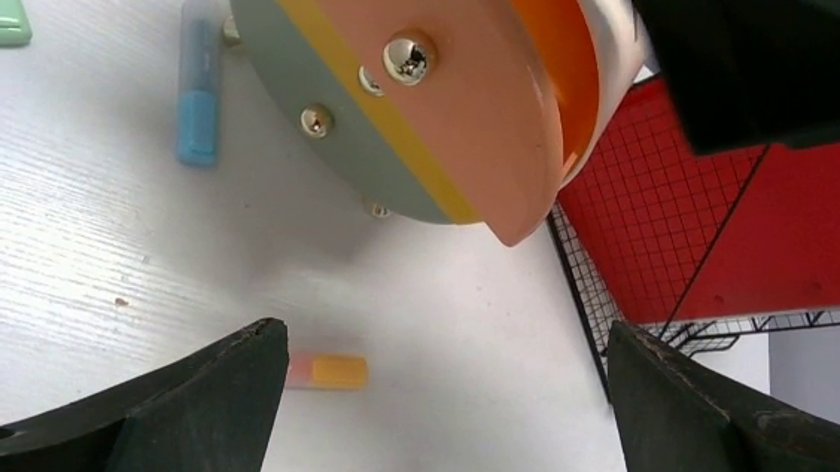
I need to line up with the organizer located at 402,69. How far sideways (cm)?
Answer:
left 2.2
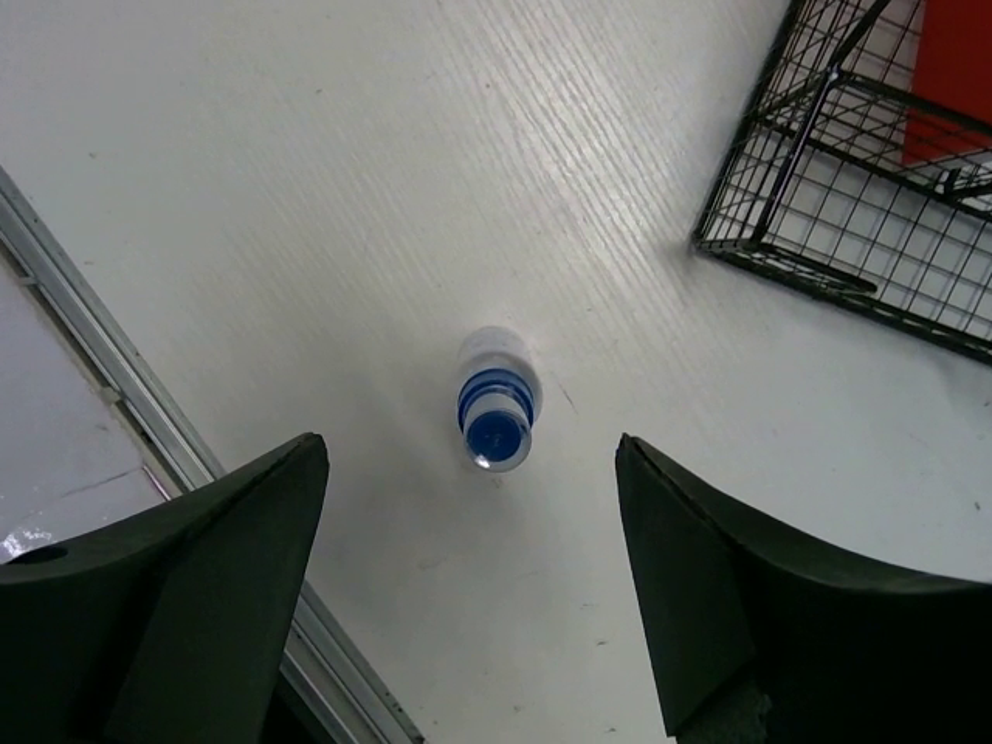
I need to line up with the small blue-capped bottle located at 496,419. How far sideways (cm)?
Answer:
right 0.6
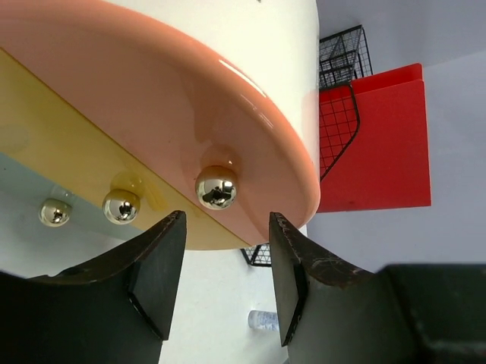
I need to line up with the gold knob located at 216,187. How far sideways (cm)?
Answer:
left 0.5
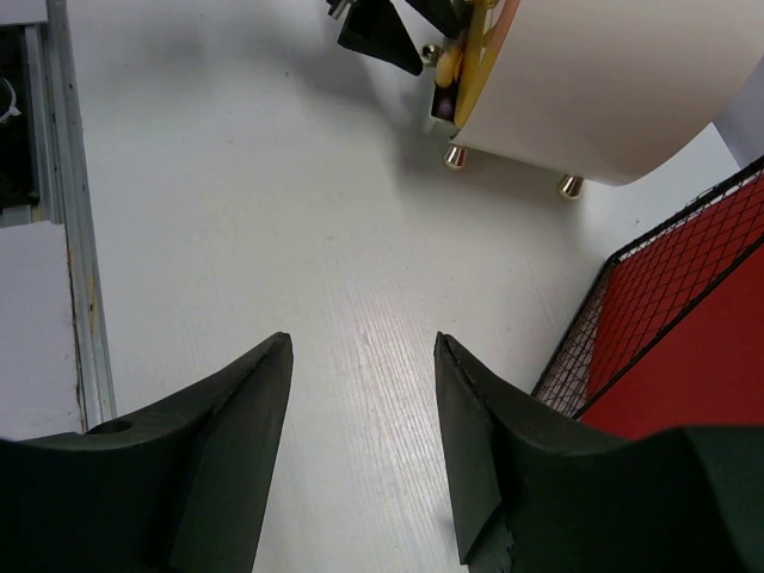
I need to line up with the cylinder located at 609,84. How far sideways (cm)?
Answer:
right 16.1
